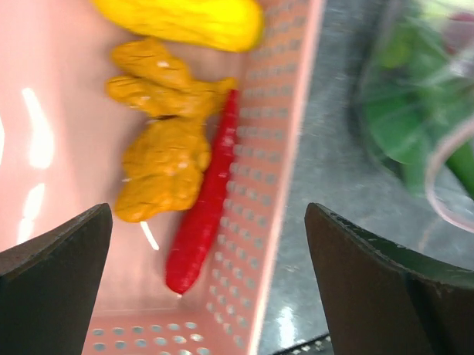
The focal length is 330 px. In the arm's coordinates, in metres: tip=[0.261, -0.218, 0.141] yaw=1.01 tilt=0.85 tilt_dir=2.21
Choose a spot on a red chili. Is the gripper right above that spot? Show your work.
Red chili: at (194, 238)
Spot straight below the gripper: (156, 182)
Error right in the picture: about 0.029 m
Error up in the picture: about -0.046 m
Picture right, in the arm's axes = (cos(yaw), sin(yaw)) = (cos(1.01), sin(1.01)) = (0.532, 0.847)
Picture up, in the arm's axes = (-sin(yaw), cos(yaw)) = (-0.847, 0.532)
Move = error right * picture right + error up * picture up = 0.029 * (0.532, 0.847) + (-0.046) * (-0.847, 0.532) = (0.054, 0.000) m
Goal = tip + move = (0.261, -0.218) + (0.054, 0.000) = (0.315, -0.218) m
Length of the move = sqrt(0.054^2 + 0.000^2) = 0.054 m
Lined up (within 0.02 m)? 0.054 >= 0.02, so no
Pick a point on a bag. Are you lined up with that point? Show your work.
Bag: at (445, 96)
Spot straight below the gripper: (156, 182)
Error right in the picture: about 0.215 m
Error up in the picture: about 0.063 m
Picture right, in the arm's axes = (cos(yaw), sin(yaw)) = (cos(1.01), sin(1.01)) = (0.532, 0.847)
Picture up, in the arm's axes = (-sin(yaw), cos(yaw)) = (-0.847, 0.532)
Move = error right * picture right + error up * picture up = 0.215 * (0.532, 0.847) + 0.063 * (-0.847, 0.532) = (0.061, 0.216) m
Goal = tip + move = (0.261, -0.218) + (0.061, 0.216) = (0.322, -0.002) m
Length of the move = sqrt(0.061^2 + 0.216^2) = 0.224 m
Lined up (within 0.02 m)? 0.224 >= 0.02, so no
